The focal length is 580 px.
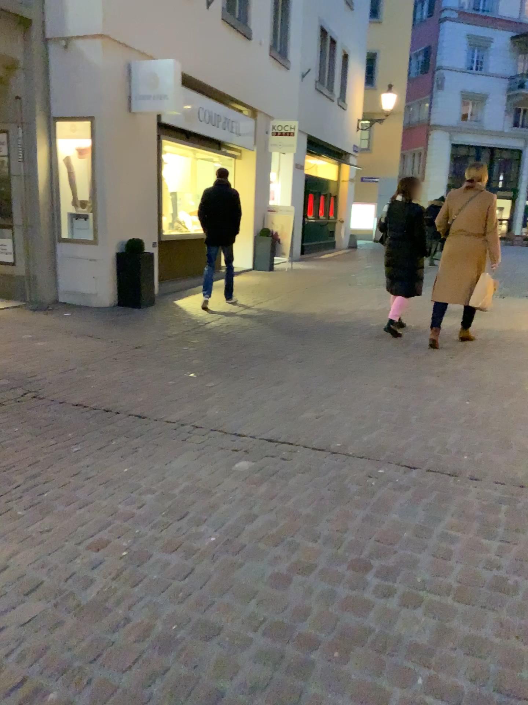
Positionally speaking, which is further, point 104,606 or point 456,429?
point 456,429

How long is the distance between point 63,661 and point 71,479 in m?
1.25

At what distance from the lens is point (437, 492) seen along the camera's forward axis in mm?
2619

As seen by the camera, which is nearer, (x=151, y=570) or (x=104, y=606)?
(x=104, y=606)

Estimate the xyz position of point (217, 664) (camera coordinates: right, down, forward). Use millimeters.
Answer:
(-130, 907, 1656)

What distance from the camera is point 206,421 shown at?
3596 millimetres

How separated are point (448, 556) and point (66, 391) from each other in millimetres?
3038

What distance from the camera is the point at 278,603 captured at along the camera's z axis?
191 cm

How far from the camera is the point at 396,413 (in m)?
3.67

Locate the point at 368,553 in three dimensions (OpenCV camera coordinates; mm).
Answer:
(394, 778, 2170)

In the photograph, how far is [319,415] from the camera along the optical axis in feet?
12.0

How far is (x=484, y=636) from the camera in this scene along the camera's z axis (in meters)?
1.74

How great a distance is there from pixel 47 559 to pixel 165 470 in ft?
2.66

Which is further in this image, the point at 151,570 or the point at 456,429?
the point at 456,429

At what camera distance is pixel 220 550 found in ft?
7.27

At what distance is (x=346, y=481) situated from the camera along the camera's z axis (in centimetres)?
276

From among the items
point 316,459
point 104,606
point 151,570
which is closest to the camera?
point 104,606

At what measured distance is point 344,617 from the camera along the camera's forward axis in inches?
72.4

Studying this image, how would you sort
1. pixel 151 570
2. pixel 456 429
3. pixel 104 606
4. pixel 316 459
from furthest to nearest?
pixel 456 429 → pixel 316 459 → pixel 151 570 → pixel 104 606

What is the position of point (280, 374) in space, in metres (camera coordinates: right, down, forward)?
(0.14, 0.23, 4.59)

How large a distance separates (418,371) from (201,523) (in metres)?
2.65

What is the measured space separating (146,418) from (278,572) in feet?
5.96

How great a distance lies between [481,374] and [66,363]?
11.1 feet
